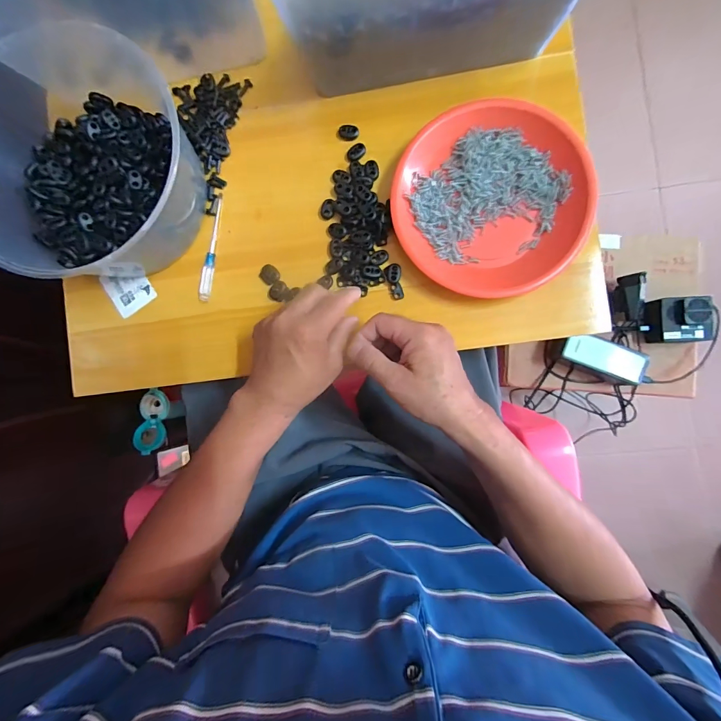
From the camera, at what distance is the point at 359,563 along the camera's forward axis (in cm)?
30.7

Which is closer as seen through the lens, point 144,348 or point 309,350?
point 309,350

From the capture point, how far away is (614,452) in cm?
89.7

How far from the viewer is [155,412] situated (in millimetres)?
723

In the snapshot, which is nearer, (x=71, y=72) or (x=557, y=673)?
(x=557, y=673)

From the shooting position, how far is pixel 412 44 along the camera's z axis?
0.354 meters

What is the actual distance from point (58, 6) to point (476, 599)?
2.290 feet

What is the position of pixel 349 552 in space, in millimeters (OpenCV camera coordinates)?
(-9, 166, 318)

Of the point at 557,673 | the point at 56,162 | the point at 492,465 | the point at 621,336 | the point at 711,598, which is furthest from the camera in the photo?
the point at 711,598

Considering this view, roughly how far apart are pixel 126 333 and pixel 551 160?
49.6 centimetres

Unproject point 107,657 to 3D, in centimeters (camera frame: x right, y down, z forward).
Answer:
(-15.9, 18.7, 23.3)

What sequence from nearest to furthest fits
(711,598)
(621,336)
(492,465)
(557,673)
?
1. (557,673)
2. (492,465)
3. (621,336)
4. (711,598)

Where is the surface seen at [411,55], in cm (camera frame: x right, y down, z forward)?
(5.2, -30.6, 36.8)

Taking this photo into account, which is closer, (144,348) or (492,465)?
(492,465)

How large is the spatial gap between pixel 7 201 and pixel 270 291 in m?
0.280

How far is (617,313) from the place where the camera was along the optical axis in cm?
61.8

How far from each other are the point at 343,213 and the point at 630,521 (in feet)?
3.295

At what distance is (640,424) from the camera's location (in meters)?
0.868

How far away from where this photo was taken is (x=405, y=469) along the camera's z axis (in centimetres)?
46.5

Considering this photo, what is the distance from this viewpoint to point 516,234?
384mm

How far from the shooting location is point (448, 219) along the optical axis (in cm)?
38.5

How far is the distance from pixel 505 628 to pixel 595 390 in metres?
0.512

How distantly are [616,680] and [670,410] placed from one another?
836 millimetres
